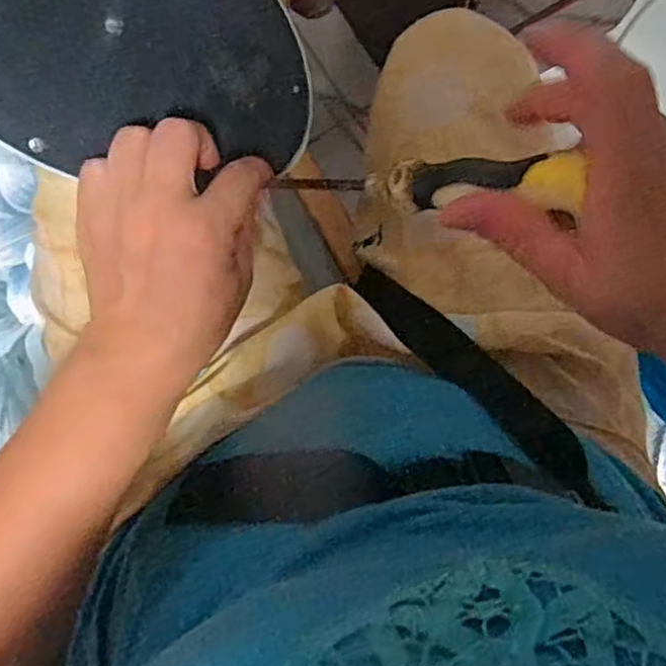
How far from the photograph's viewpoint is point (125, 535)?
373 mm

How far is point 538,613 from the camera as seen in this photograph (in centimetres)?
21.3

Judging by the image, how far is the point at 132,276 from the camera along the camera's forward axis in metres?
0.297

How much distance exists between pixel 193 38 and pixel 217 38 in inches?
0.49

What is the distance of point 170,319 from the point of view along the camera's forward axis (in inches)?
11.80

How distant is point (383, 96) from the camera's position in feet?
1.694

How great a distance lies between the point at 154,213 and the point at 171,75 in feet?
0.258

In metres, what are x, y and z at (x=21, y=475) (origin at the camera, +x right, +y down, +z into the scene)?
(-0.131, 0.056, 0.301)

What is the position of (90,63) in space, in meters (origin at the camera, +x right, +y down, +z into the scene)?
(-0.111, -0.125, 0.299)

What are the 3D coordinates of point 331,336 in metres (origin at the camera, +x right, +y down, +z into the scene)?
(0.000, -0.002, 0.448)

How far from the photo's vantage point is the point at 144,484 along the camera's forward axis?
0.378m

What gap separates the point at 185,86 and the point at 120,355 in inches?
5.28

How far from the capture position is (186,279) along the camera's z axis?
0.972ft

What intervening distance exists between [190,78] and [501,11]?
71.1 cm

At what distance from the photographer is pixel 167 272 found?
29.5 centimetres

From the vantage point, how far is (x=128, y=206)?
292mm
